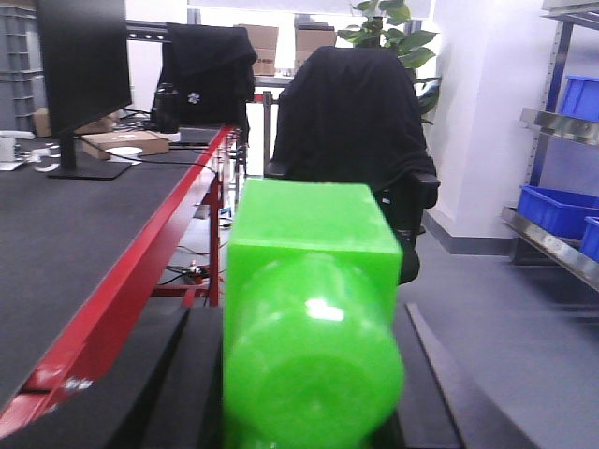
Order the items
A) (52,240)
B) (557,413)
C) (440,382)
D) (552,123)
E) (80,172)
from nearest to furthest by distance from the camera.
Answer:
(440,382)
(52,240)
(80,172)
(557,413)
(552,123)

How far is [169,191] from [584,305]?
210.3 centimetres

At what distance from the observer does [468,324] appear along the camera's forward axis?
2052 mm

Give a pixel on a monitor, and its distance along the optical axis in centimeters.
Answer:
(79, 65), 112.5 centimeters

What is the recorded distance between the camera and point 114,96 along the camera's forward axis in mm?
1366

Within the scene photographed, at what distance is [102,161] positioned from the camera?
1.372 meters

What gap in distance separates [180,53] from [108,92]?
0.768m

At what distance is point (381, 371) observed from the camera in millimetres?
73

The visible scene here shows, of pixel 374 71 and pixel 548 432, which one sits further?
pixel 374 71

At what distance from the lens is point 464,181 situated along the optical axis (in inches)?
102.82

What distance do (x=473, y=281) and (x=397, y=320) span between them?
2.541m

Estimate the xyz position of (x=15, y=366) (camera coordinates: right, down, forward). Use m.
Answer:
(-0.303, 0.180, 0.510)

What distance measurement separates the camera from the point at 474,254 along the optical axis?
273.3cm

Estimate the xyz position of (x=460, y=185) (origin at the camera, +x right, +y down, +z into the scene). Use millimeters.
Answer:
(977, -104, 2640)

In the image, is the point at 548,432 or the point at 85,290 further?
the point at 548,432

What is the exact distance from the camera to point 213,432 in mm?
79

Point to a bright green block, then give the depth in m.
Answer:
(313, 281), 0.079 m

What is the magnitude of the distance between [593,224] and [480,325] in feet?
2.083

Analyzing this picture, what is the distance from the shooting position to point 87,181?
118.9 cm
